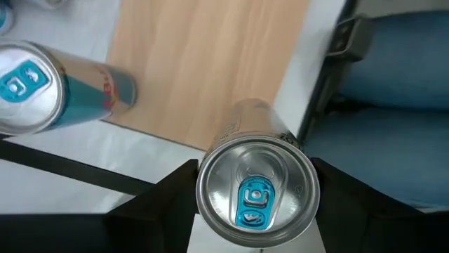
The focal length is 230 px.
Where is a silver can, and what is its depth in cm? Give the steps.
Pixel: (257, 186)
Edge pixels: (204, 219), (298, 145)
Apparent size = sqrt((298 - 204)**2 + (219 - 145)**2) = 120 px
Real size ~ 4.9 cm
Depth = focal length * real size / apparent size = 230 * 4.9 / 120 = 9.4 cm
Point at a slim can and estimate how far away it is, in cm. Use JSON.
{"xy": [63, 91], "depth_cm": 12.7}
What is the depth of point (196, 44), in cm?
25.8
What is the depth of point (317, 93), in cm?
32.5
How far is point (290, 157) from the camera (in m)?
0.090
